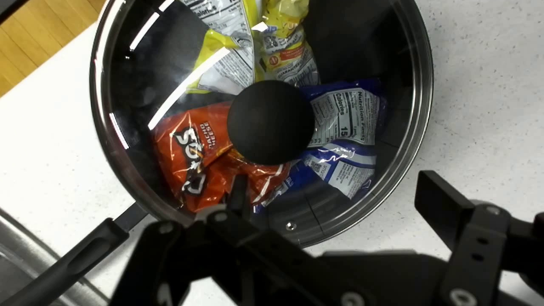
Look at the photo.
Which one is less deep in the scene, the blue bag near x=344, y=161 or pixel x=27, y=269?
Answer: the blue bag near x=344, y=161
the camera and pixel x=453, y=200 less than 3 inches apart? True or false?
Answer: false
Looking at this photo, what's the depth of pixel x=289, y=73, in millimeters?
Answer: 266 millimeters
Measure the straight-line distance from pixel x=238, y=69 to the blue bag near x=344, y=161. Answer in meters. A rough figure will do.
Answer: 0.12 meters
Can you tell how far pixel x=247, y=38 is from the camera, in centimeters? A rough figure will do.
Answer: 24 centimeters
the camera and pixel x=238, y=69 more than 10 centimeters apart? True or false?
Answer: true
